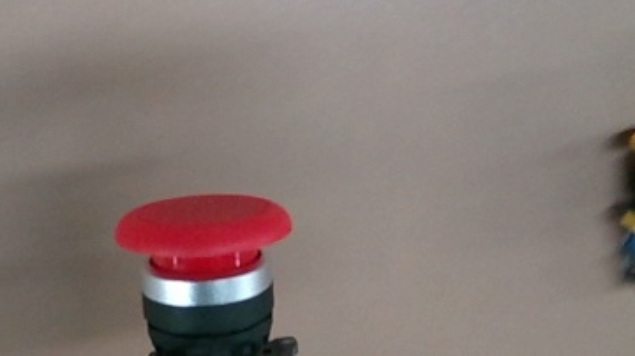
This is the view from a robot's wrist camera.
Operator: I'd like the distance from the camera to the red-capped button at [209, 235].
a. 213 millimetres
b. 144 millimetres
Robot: b
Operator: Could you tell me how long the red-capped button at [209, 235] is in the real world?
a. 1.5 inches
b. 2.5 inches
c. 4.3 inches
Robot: a
